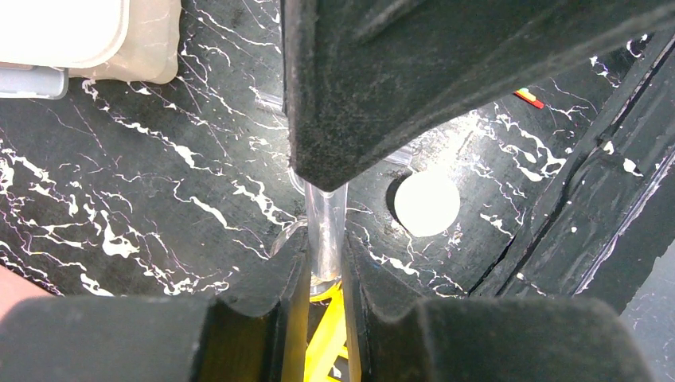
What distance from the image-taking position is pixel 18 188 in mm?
369

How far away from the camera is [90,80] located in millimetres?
365

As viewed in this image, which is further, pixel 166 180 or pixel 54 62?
pixel 166 180

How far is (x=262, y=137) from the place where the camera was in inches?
14.48

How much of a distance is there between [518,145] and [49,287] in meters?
0.535

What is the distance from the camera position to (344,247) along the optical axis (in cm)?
11.8

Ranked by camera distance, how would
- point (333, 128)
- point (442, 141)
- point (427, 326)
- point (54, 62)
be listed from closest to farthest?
point (427, 326), point (333, 128), point (54, 62), point (442, 141)

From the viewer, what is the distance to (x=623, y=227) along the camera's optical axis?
14.64 inches

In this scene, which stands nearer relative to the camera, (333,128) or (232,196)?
(333,128)

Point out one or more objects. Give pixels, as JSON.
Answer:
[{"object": "clear glass tube", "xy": [326, 216]}]

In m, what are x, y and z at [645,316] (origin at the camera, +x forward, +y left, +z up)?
(0.376, -0.347, -0.135)

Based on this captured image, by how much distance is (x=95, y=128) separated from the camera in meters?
0.367

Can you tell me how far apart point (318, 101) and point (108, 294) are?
415 mm

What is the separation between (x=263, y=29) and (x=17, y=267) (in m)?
0.373

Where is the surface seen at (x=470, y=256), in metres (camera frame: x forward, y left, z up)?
(0.374, -0.151, -0.068)

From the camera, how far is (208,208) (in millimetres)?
371

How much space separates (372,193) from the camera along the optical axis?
0.371 m

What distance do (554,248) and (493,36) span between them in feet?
1.300
